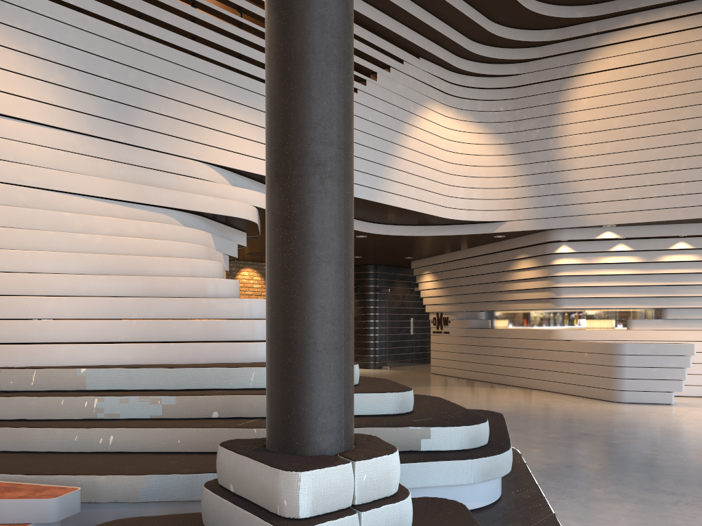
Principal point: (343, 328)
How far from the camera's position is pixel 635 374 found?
9.06 metres

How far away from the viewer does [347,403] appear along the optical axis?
98.2 inches

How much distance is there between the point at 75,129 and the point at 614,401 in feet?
26.5

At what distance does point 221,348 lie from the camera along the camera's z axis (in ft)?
15.7

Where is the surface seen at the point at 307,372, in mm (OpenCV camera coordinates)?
(-145, 177, 2403)

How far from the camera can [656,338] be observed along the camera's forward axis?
9.97 meters

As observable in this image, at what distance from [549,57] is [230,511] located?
31.1ft

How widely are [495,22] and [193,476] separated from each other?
27.9 ft

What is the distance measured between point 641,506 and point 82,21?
587 centimetres

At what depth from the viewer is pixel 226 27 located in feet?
21.0

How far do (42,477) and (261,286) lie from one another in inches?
394

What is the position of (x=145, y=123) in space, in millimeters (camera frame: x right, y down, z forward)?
(-1871, -1933, 5702)

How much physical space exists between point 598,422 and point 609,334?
3.31 meters

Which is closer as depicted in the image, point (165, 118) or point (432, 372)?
point (165, 118)

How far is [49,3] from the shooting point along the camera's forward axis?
16.5 feet

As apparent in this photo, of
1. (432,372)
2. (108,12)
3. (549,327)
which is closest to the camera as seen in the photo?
(108,12)

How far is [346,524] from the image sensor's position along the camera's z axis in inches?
87.1

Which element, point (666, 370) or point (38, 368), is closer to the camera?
point (38, 368)

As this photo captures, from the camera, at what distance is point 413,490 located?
12.5 feet

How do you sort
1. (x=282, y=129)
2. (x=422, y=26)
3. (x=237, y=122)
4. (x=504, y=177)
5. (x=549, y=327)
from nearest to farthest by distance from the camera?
(x=282, y=129), (x=237, y=122), (x=422, y=26), (x=504, y=177), (x=549, y=327)

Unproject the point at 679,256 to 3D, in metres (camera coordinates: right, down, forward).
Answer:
(5.22, -1.12, 9.39)

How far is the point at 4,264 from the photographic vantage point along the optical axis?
462 cm

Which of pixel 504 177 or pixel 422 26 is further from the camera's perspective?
pixel 504 177
